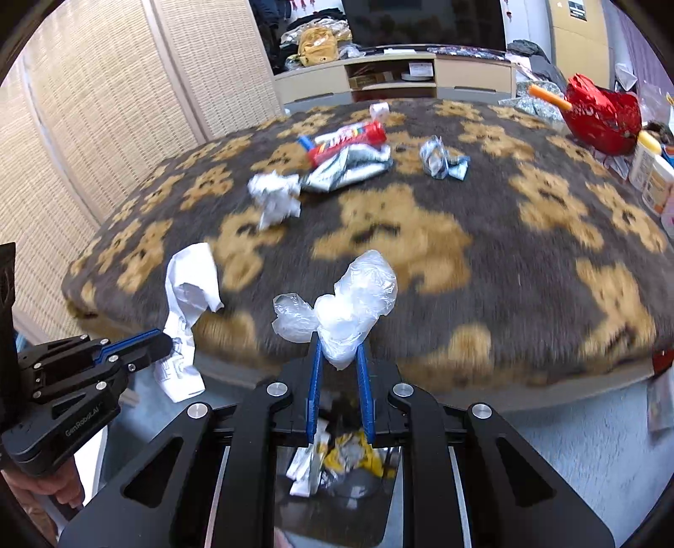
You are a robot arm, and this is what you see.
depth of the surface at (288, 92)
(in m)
About 1.304 m.
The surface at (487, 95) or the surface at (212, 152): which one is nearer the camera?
It's the surface at (212, 152).
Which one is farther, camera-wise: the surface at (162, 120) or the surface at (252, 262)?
The surface at (162, 120) is the farther one.
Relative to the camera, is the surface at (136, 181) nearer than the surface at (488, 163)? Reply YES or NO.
NO
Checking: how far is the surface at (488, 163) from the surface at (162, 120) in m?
It's about 0.907 m.
